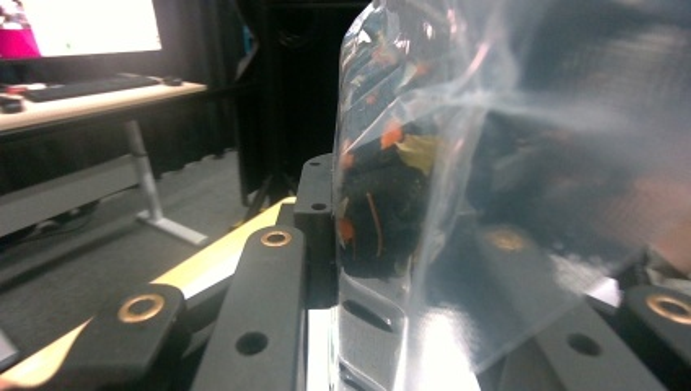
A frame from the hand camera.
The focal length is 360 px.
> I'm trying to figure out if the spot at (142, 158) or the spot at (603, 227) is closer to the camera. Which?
The spot at (603, 227)
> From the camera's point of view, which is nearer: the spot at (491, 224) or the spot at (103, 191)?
The spot at (491, 224)
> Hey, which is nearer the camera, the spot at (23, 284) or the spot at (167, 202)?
The spot at (23, 284)
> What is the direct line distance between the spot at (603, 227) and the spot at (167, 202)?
2.3 meters
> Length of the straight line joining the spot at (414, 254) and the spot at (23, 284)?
2.0 meters
